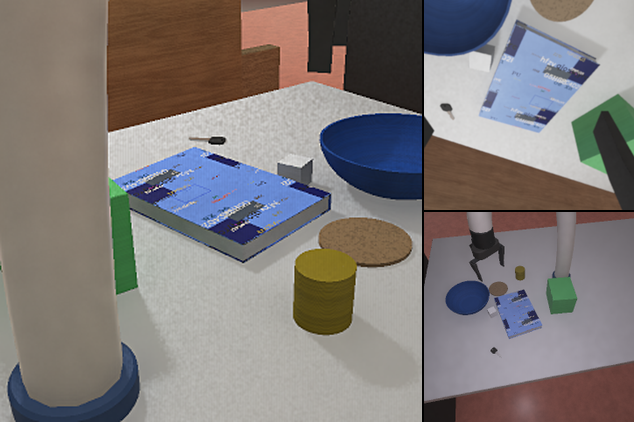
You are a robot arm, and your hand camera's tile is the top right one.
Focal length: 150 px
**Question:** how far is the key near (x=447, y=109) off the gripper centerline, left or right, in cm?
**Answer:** It comes to 17.4 cm left.

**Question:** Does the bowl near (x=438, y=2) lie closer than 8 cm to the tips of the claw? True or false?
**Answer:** false

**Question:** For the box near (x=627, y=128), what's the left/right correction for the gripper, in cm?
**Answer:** Just about 17.1 cm right.

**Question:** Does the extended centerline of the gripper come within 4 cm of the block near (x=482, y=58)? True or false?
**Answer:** false

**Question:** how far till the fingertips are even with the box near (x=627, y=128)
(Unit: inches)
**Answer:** 3.8 in forward.

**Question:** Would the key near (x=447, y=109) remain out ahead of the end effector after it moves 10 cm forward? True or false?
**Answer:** true

